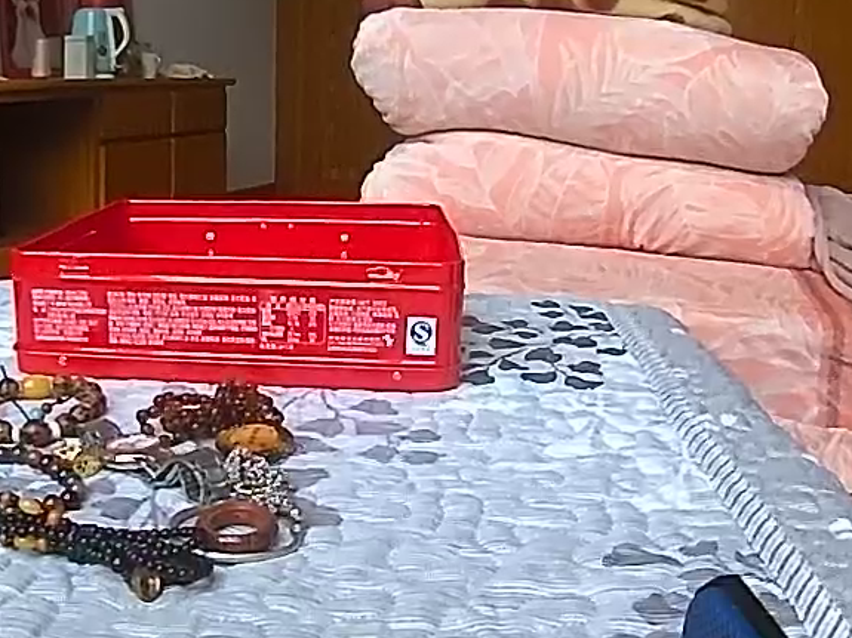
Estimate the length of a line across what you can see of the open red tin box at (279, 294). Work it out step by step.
Physical size ≈ 24.0 cm
Edges: (11, 290), (462, 298)
Apparent size = √((462 - 11)² + (298 - 290)²) = 451 px
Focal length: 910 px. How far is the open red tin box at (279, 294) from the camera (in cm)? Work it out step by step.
Distance from the camera = focal length × physical size / apparent size = 910 × 24.0 / 451 = 48.4 cm
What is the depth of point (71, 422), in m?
0.404
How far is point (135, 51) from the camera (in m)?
2.832
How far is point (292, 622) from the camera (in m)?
0.265
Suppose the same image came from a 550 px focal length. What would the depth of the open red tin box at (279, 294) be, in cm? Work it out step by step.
Distance from the camera = focal length × physical size / apparent size = 550 × 24.0 / 451 = 29.3 cm
